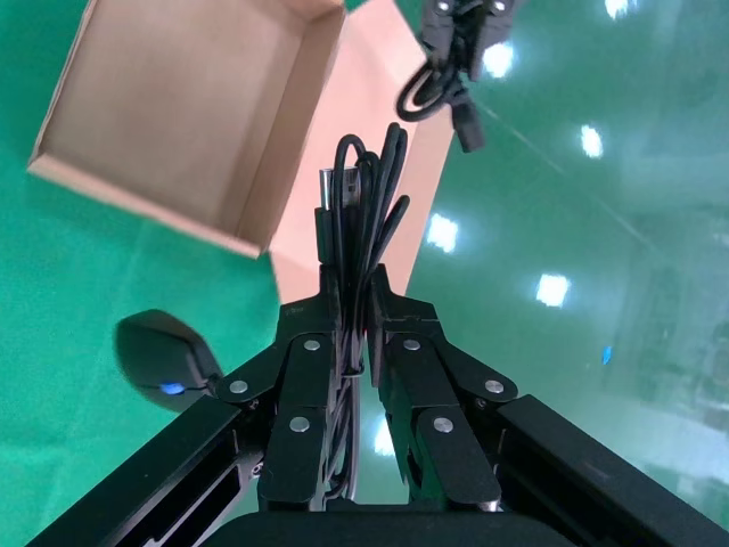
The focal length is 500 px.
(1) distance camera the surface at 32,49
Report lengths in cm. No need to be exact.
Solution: Depth: 33cm.
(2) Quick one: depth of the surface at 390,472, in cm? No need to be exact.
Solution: Maybe 60cm.
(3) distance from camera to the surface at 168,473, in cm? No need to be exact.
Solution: About 8cm from the camera.
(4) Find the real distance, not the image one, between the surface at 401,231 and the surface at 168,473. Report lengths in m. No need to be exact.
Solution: 0.50m
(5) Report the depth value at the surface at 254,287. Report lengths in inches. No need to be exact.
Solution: Its depth is about 18in.
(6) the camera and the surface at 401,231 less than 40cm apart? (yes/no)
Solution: no
